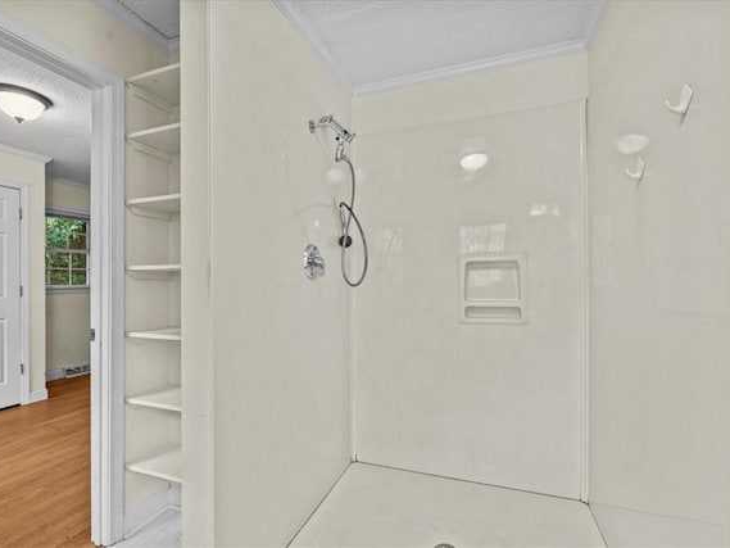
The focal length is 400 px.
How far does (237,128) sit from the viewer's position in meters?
1.36

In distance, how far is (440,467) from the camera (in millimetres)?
2199

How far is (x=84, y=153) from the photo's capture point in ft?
12.3

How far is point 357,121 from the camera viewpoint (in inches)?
93.6

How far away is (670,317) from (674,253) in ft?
0.58

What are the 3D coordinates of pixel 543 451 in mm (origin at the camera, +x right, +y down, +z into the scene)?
(883, 880, 2018)

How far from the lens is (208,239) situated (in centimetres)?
124

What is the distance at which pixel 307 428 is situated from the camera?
1.81m

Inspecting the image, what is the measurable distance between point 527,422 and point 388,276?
1.04 m

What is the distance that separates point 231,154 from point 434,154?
1.22 m

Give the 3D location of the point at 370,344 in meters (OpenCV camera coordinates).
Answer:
(0.03, 0.41, 2.35)

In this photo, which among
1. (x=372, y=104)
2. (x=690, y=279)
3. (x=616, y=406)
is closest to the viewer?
(x=690, y=279)

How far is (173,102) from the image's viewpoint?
2029mm

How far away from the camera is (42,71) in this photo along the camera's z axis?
2.34 m

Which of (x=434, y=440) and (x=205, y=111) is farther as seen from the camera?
(x=434, y=440)

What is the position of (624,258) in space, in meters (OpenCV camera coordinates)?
(0.92, -0.05, 1.45)

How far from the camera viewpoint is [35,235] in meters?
3.77

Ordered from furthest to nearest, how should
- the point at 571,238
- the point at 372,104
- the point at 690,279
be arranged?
the point at 372,104
the point at 571,238
the point at 690,279

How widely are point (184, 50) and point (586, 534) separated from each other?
2407 millimetres

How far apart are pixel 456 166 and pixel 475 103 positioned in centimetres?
34

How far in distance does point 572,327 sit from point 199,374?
5.56ft

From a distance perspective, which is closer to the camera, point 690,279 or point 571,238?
point 690,279

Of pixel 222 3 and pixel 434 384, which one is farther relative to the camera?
pixel 434 384
